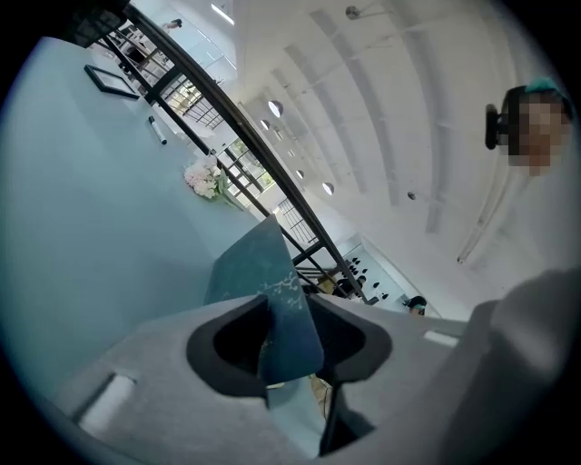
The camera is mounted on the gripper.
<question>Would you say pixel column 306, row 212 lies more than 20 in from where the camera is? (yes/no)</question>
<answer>Yes.</answer>
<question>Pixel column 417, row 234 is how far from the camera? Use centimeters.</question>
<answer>About 322.4 cm.</answer>
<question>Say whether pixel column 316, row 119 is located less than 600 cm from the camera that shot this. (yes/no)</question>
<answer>Yes.</answer>
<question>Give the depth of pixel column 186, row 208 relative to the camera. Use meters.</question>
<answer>About 0.261 m.</answer>
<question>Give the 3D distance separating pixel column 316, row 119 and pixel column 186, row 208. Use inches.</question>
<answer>About 200.7 in.</answer>
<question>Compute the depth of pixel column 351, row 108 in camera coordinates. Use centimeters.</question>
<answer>About 254.1 cm.</answer>
